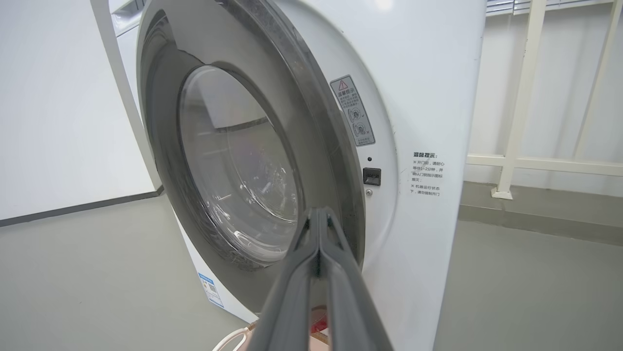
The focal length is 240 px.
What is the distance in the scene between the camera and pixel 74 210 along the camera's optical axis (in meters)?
1.303

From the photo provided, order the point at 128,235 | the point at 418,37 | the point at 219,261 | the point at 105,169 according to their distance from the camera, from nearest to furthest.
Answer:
the point at 418,37 → the point at 219,261 → the point at 128,235 → the point at 105,169

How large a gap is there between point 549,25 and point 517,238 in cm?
67.4

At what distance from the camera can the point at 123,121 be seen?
1.370m

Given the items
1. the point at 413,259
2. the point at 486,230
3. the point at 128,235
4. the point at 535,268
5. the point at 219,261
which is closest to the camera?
the point at 413,259

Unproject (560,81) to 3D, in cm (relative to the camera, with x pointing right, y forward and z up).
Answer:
(80.8, 73.0, 30.1)

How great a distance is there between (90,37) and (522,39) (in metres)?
1.960

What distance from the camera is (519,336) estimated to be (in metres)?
0.493

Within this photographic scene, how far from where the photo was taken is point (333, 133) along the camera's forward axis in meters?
0.153

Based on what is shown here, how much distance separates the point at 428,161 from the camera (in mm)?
222

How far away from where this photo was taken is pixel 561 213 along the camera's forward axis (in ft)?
2.470

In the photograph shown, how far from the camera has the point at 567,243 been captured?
0.708 m

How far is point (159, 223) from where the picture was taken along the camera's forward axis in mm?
1126

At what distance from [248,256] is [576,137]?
42.87 inches

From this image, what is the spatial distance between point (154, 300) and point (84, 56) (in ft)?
4.496

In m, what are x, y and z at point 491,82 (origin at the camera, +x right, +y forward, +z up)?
(0.636, 0.818, 0.325)

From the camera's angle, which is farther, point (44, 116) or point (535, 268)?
point (44, 116)

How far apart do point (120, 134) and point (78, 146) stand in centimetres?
20.3

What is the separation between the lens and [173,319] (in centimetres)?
64.0

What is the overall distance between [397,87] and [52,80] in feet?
5.617

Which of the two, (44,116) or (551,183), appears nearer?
(551,183)

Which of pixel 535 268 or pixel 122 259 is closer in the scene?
pixel 535 268

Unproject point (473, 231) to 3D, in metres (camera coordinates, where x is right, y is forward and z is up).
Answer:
(0.568, 0.818, -0.192)
